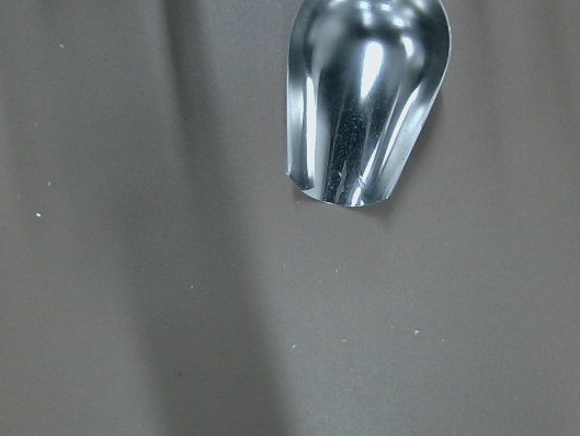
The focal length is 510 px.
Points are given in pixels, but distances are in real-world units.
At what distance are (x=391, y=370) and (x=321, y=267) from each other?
85mm

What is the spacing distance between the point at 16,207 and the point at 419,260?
282 mm

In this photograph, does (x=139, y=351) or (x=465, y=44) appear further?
(x=139, y=351)

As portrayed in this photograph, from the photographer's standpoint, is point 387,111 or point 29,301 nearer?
point 387,111

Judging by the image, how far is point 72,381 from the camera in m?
0.36

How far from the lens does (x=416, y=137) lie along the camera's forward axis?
31.3cm

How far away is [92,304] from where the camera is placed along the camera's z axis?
0.36 metres

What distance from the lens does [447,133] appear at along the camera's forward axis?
13.27 inches

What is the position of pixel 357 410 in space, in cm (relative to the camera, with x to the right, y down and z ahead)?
(4.7, 13.2, 35.0)

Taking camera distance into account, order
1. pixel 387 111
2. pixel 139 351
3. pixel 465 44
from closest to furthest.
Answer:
pixel 387 111, pixel 465 44, pixel 139 351

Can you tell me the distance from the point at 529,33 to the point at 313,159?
0.541ft

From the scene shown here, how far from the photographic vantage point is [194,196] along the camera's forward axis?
0.35m

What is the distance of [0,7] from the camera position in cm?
35.3

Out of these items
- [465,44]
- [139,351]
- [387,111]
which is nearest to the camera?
[387,111]

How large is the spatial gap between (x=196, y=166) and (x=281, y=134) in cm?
6.2

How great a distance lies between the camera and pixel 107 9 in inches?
13.73

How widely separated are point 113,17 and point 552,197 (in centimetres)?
32.0

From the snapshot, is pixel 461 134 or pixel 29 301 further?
pixel 29 301

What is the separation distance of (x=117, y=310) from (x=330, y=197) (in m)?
0.17

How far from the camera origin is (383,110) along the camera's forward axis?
31.3 centimetres

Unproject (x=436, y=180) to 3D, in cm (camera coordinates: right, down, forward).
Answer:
(9.9, -2.5, 33.9)

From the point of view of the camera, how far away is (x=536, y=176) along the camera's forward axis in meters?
0.33

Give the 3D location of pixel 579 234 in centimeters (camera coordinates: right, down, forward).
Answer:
(19.2, 1.1, 33.4)
